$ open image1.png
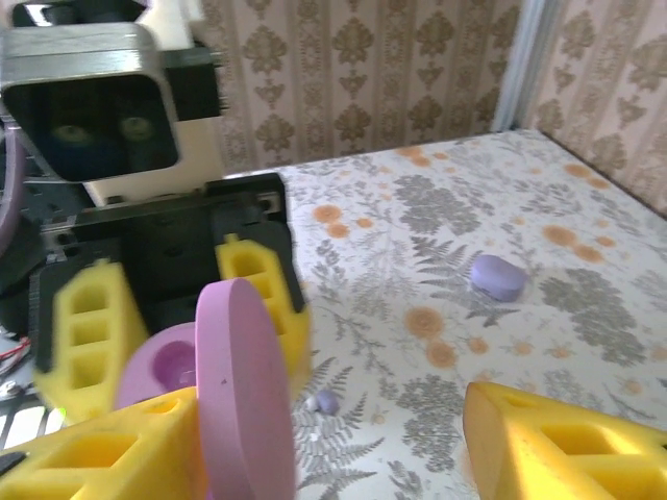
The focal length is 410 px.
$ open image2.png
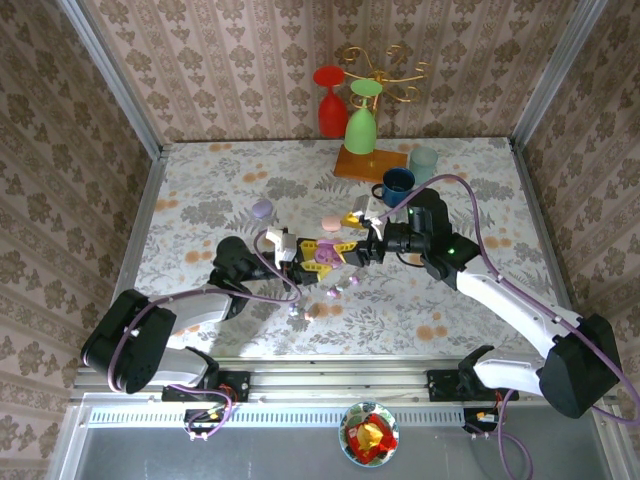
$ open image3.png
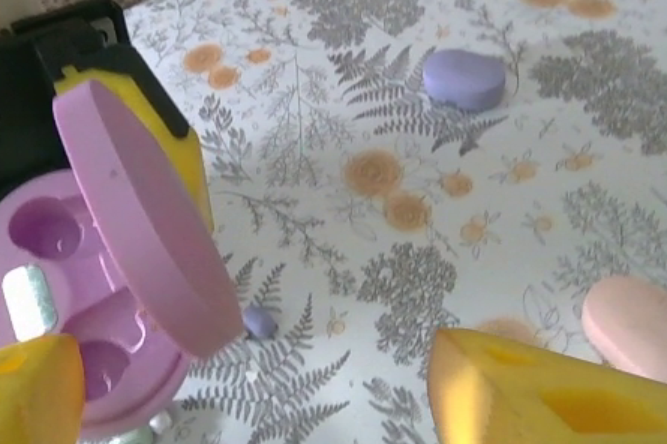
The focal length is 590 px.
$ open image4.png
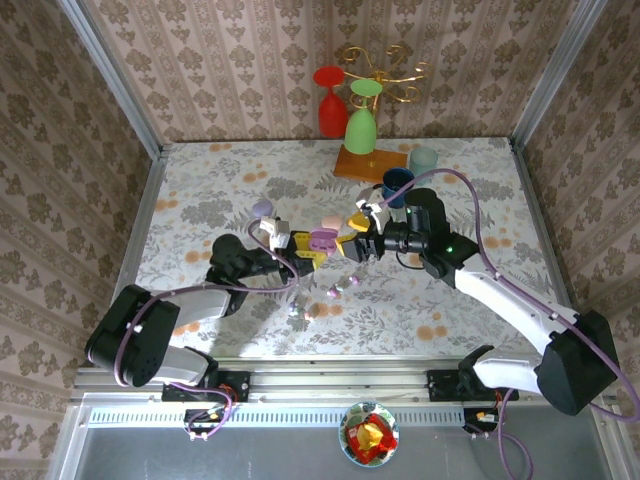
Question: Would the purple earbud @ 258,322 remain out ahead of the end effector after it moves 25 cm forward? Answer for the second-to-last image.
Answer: nope

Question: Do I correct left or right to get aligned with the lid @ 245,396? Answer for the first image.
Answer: left

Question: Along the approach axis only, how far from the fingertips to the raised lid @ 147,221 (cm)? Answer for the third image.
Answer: 1.4

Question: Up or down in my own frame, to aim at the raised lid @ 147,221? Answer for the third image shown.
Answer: up

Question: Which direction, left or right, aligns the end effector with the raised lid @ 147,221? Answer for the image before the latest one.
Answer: left

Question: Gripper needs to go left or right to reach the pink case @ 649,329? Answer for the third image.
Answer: right

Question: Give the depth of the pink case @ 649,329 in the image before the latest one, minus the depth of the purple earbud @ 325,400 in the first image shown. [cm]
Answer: -7.3

